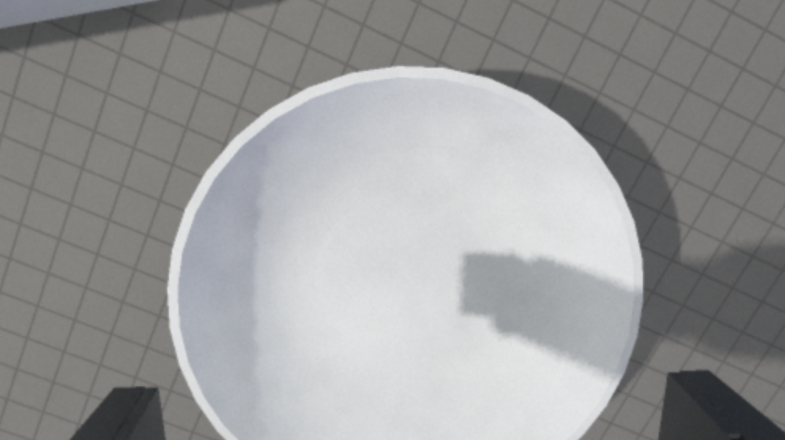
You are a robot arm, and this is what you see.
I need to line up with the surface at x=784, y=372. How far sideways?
right: 16.3cm
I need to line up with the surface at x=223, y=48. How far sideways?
left: 5.7cm
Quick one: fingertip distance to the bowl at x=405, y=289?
approx. 11.4cm
